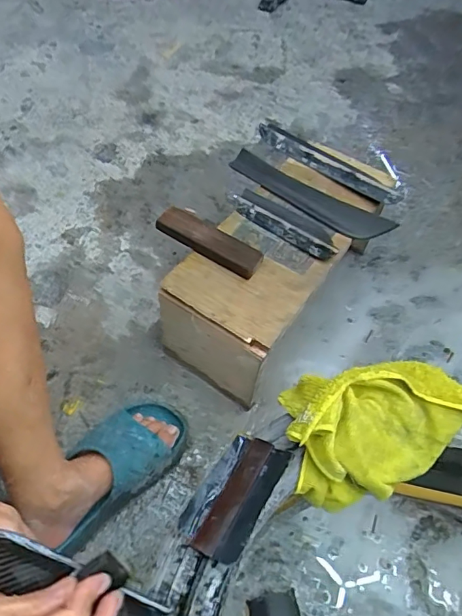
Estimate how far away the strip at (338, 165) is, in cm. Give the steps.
Edges: (259, 126), (402, 198)
Physical size ≈ 27.4 cm
Size in pixels = sqrt((402 - 259)^2 + (198 - 126)^2) = 160 px
Focal length ≈ 480 px
Distance = focal length * physical size / size in pixels = 480 * 27.4 / 160 = 82.2 cm
